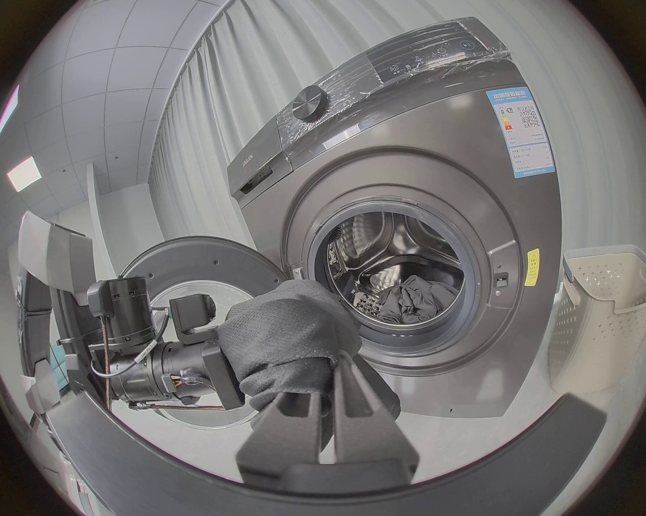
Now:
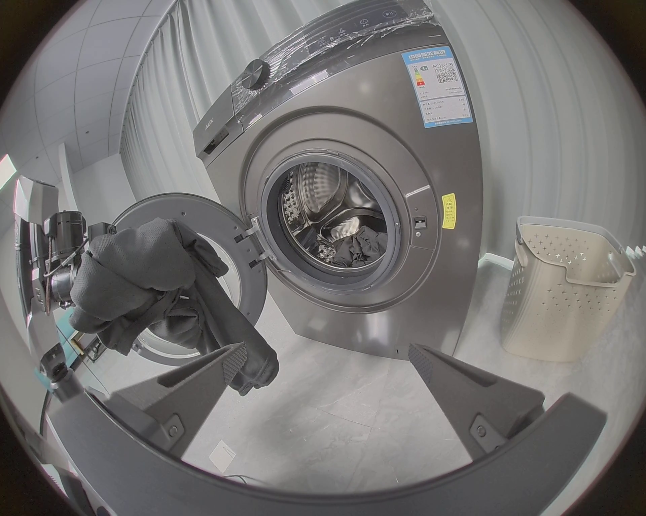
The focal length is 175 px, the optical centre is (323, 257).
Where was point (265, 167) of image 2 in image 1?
[317, 213]
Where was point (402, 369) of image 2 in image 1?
[452, 427]
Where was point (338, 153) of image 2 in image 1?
[415, 202]
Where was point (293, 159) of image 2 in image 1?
[357, 206]
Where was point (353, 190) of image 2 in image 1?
[396, 235]
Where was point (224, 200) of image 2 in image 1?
[261, 247]
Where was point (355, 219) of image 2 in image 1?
[399, 266]
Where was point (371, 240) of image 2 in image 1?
[424, 291]
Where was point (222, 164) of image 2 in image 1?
[263, 206]
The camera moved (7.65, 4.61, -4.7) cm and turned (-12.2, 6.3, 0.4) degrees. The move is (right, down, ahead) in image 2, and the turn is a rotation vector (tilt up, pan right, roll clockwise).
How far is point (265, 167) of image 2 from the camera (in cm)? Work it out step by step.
Same point in image 1: (317, 213)
Lens distortion: too large to triangulate
Depth ≈ 33.2 cm
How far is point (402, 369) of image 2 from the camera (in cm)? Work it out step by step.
Same point in image 1: (452, 427)
Lens distortion: too large to triangulate
Depth ≈ 46.6 cm
